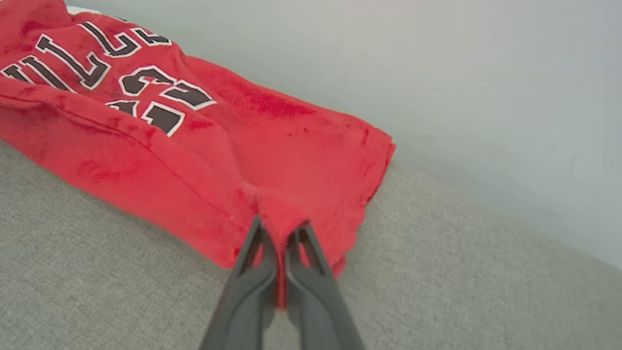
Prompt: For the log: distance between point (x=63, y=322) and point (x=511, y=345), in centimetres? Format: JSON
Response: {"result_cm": 26.1}

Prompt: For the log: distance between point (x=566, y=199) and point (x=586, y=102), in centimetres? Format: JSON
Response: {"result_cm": 12.3}

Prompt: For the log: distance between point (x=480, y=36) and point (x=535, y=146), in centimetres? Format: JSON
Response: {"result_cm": 13.9}

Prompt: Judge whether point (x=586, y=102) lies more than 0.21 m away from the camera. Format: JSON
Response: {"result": true}

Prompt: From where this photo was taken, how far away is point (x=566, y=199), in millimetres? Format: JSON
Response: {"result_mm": 437}

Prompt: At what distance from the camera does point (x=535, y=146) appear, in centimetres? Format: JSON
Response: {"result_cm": 41.5}

